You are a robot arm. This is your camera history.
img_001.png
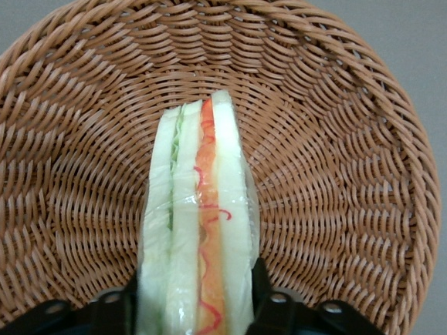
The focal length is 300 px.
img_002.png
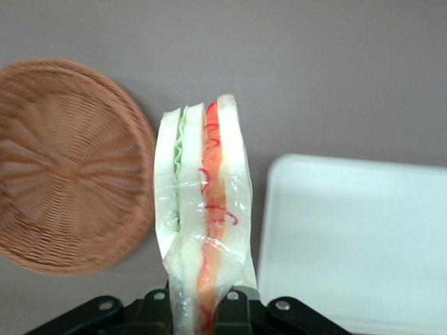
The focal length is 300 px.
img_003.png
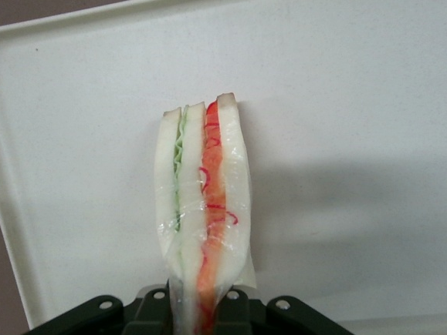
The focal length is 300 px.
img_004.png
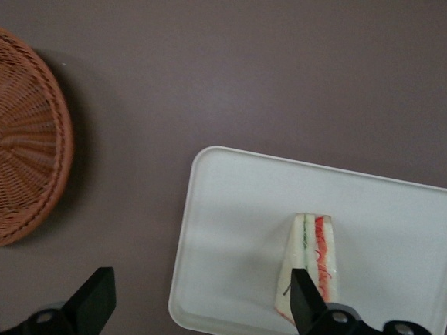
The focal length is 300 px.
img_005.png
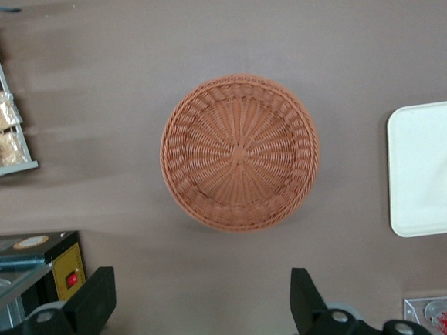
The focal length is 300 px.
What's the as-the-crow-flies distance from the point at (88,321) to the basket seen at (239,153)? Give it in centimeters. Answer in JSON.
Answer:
{"value_cm": 49.1}
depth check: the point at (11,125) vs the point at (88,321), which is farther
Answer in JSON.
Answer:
{"value": "point at (11,125)"}
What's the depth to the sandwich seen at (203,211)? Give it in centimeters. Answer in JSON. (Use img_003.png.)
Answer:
{"value_cm": 13.8}
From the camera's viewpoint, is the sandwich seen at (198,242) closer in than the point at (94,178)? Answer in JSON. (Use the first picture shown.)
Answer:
{"value": true}
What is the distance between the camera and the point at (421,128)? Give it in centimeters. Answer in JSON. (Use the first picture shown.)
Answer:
{"value_cm": 17.1}
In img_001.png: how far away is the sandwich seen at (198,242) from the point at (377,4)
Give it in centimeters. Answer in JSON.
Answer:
{"value_cm": 21.6}
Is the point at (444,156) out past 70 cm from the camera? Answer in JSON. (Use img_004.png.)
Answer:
{"value": false}
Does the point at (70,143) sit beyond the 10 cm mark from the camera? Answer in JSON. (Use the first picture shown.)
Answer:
{"value": true}
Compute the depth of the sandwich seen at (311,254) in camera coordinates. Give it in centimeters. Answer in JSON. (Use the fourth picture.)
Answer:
{"value_cm": 38.0}
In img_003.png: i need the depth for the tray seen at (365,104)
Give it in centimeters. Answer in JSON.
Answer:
{"value_cm": 20.0}
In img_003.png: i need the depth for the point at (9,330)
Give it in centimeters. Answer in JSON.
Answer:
{"value_cm": 25.7}
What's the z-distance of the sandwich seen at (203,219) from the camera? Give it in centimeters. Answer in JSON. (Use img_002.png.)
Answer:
{"value_cm": 13.3}
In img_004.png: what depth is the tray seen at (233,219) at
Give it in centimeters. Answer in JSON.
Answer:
{"value_cm": 41.4}
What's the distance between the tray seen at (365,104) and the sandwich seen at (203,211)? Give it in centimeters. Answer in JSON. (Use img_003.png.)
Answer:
{"value_cm": 13.6}
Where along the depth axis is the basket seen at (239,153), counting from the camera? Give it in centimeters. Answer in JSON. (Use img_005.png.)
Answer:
{"value_cm": 59.4}
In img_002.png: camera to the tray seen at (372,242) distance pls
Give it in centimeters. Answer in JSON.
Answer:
{"value_cm": 44.1}
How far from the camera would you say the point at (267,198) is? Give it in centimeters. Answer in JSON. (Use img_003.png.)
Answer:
{"value_cm": 21.5}
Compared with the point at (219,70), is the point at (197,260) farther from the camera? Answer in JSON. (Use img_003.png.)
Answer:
{"value": false}
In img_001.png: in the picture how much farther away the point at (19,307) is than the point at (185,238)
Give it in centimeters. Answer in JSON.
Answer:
{"value_cm": 5.8}
